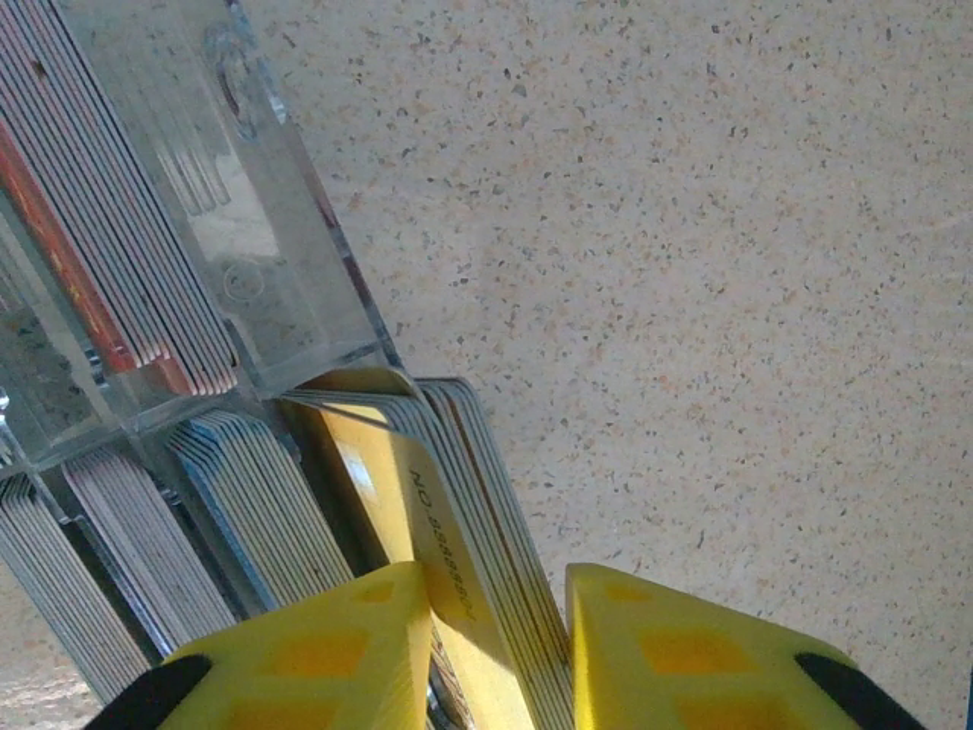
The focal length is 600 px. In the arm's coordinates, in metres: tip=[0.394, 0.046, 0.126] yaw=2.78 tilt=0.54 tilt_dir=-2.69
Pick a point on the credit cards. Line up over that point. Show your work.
Credit cards: at (441, 517)
Spot straight below the gripper: (497, 592)
Error right in the picture ≈ -0.011 m
Error up in the picture ≈ 0.015 m
Picture right, in the arm's axes = (cos(yaw), sin(yaw)) = (cos(2.78), sin(2.78)) = (-0.935, 0.354)
Picture up, in the arm's axes = (-sin(yaw), cos(yaw)) = (-0.354, -0.935)
Move = error right × picture right + error up × picture up = -0.011 × (-0.935, 0.354) + 0.015 × (-0.354, -0.935) = (0.005, -0.018) m
Goal = tip + move = (0.394, 0.046) + (0.005, -0.018) = (0.399, 0.028) m
Distance to move = √(0.005² + (-0.018)²) = 0.019 m
Already lined up (within 0.02 m)? 0.019 < 0.02, so yes
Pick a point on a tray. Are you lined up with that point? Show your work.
Tray: at (259, 198)
Spot straight below the gripper: (497, 592)
Error right in the picture ≈ -0.031 m
Error up in the picture ≈ 0.081 m
Picture right, in the arm's axes = (cos(yaw), sin(yaw)) = (cos(2.78), sin(2.78)) = (-0.935, 0.354)
Picture up, in the arm's axes = (-sin(yaw), cos(yaw)) = (-0.354, -0.935)
Move = error right × picture right + error up × picture up = -0.031 × (-0.935, 0.354) + 0.081 × (-0.354, -0.935) = (0.000, -0.087) m
Goal = tip + move = (0.394, 0.046) + (0.000, -0.087) = (0.394, -0.041) m
Distance to move = √(0.000² + (-0.087)²) = 0.087 m
Lined up (within 0.02 m)? 0.087 ≥ 0.02, so no
